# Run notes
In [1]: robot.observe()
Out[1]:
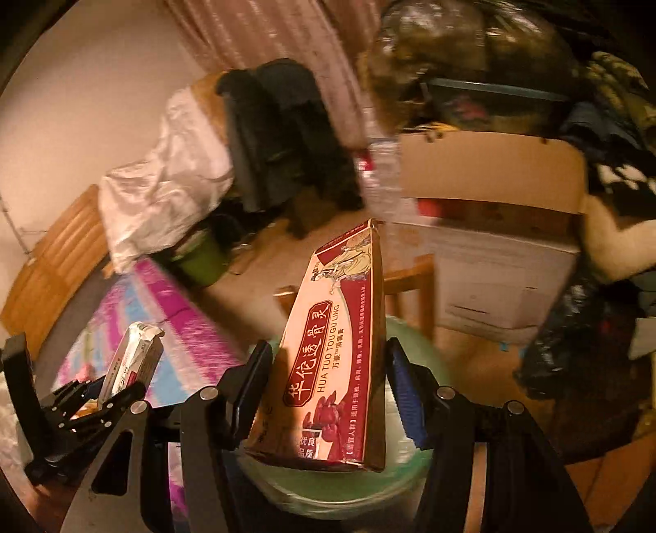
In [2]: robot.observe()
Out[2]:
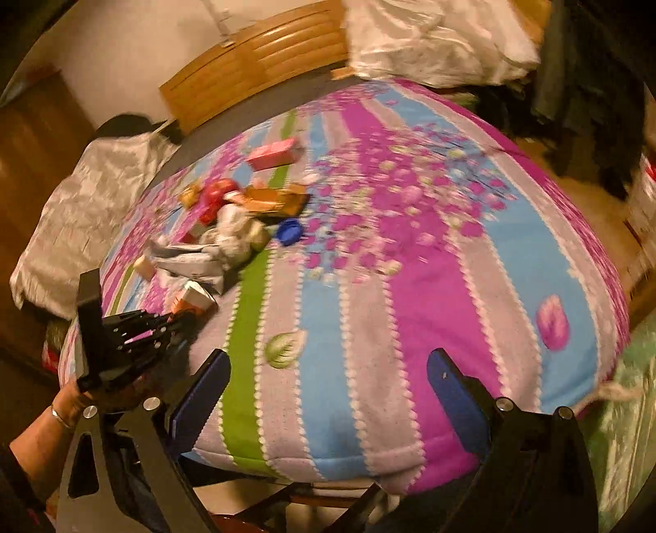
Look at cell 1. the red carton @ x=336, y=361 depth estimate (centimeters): 9.9
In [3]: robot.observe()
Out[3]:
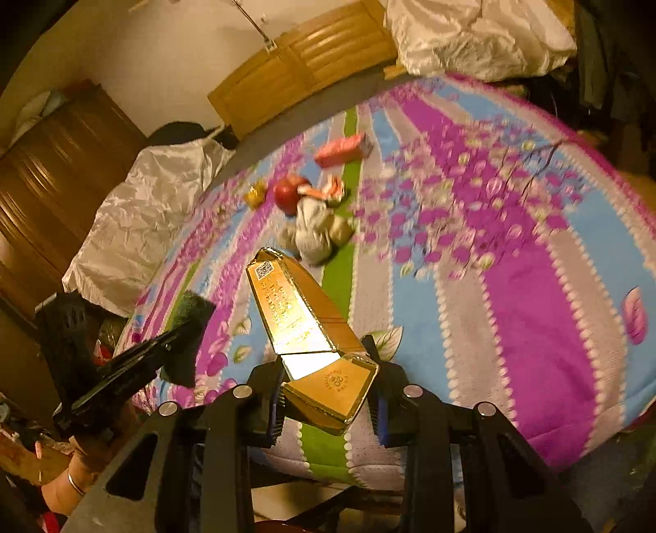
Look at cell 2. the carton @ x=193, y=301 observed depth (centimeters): 29.4
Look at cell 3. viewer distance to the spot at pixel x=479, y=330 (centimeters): 17.7
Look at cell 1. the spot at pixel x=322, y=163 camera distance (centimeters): 112.6
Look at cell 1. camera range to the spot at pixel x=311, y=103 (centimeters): 88.9
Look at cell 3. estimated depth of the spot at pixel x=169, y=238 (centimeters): 135.5
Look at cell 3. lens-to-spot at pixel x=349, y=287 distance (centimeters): 28.7
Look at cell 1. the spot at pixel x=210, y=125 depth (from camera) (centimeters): 116.0
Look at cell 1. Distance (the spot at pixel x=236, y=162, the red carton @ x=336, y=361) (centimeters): 116.9
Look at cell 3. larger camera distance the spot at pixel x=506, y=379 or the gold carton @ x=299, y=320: spot at pixel x=506, y=379
